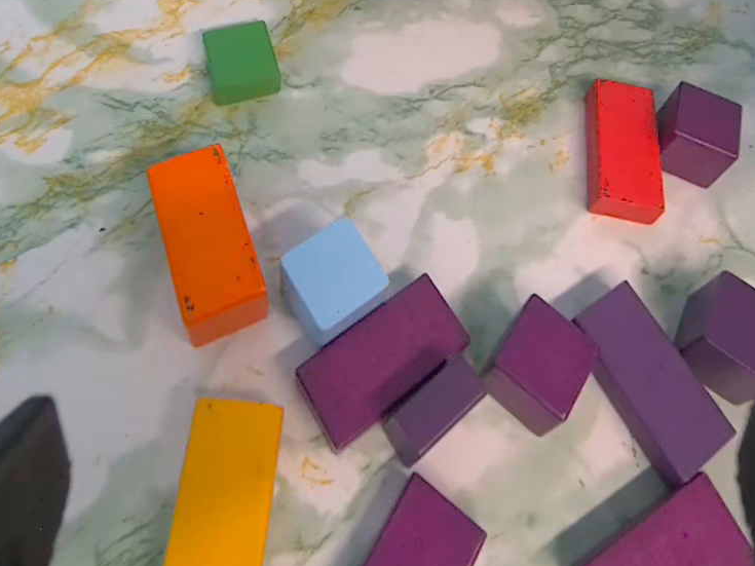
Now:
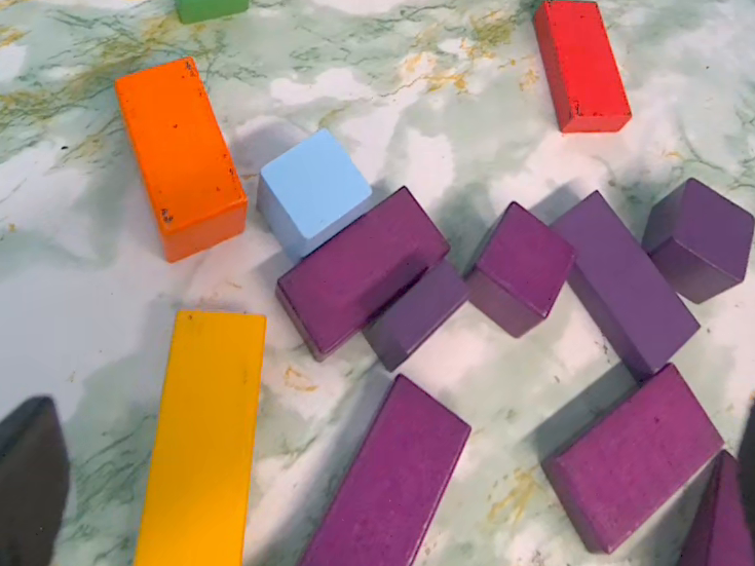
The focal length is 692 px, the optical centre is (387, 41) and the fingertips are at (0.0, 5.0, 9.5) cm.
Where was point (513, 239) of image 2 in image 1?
[533, 333]
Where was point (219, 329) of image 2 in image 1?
[236, 417]
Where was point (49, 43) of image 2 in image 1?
[94, 127]
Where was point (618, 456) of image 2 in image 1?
out of view
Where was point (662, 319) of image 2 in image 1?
[693, 424]
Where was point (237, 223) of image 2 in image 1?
[260, 308]
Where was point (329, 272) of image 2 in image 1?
[346, 363]
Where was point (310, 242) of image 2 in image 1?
[328, 332]
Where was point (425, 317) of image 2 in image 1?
[442, 413]
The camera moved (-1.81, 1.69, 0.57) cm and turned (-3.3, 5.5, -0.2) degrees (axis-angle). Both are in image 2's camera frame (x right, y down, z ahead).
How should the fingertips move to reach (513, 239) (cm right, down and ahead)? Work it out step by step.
In image 1: (533, 333)
Lens distortion: small
With the camera's turn undone = (533, 333) rotated by (3.3, -5.5, 0.2) degrees = (461, 283)
Shift in x = 461 - 513 = -52 px
Pixels from centre = 461 - 387 = 74 px
Depth = (focal length * move right - pixels from centre * move ahead) / shift = (692 * (-1.81) - 74 * 0.57) / (-52) = (-1252.52 - 42.18) / (-52) = -1294.7 / (-52) = 24.9 cm
Right of the camera ~ 4.5 cm
Down from the camera ~ 6.7 cm
From the fingertips = (right, down, depth) - fingertips = (4.5, 6.7, 24.9) - (0.0, 5.0, 9.5) = (4.5, 1.7, 15.4) cm
Between the fingers? no
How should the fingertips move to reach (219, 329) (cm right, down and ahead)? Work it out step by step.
In image 1: (236, 417)
Lens distortion: small
With the camera's turn undone = (236, 417) rotated by (3.3, -5.5, 0.2) degrees = (169, 375)
Shift in x = 169 - 219 = -50 px
Pixels from centre = 169 - 387 = -218 px
Depth = (focal length * move right - pixels from centre * move ahead) / shift = (692 * (-1.81) - (-218) * 0.57) / (-50) = (-1252.52 - (-124.26)) / (-50) = -1128.26 / (-50) = 22.6 cm
Right of the camera ~ -5.5 cm
Down from the camera ~ 8.8 cm
From the fingertips = (right, down, depth) - fingertips = (-5.5, 8.8, 22.6) - (0.0, 5.0, 9.5) = (-5.5, 3.8, 13.1) cm
Between the fingers? no
